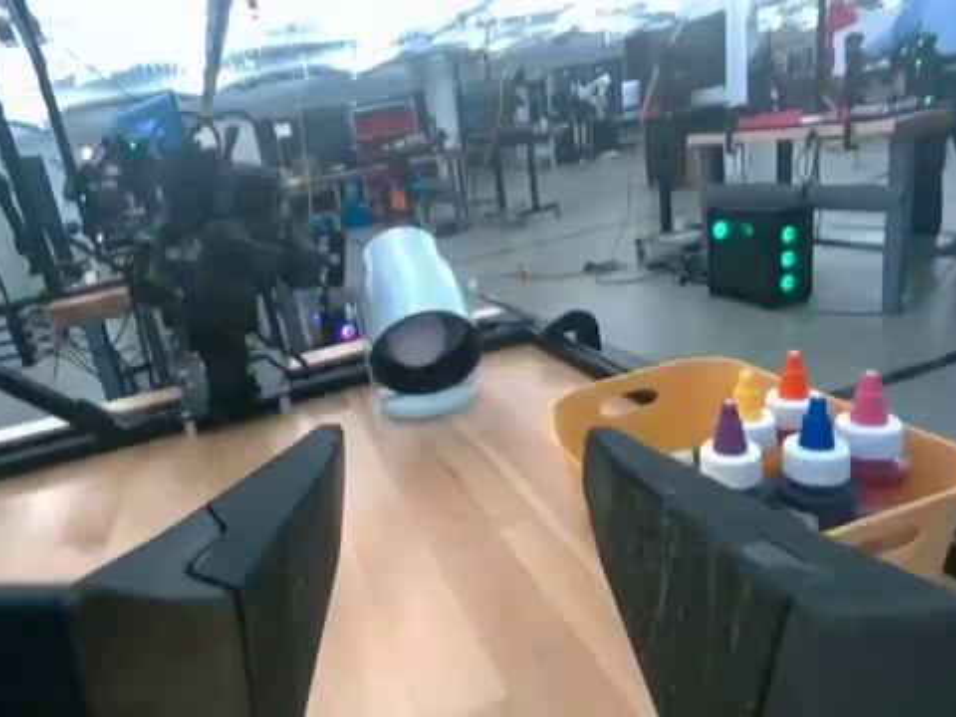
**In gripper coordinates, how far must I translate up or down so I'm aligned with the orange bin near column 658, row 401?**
14.2 centimeters down.

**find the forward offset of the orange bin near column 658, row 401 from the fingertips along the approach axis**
33.5 centimeters.

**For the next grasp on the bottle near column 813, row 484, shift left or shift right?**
Right.

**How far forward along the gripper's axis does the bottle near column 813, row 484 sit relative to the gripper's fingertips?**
16.1 centimeters.

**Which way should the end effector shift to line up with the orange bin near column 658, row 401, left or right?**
Right.

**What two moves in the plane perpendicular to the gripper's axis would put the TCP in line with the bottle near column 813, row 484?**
17.8 centimeters right; 10.4 centimeters down.

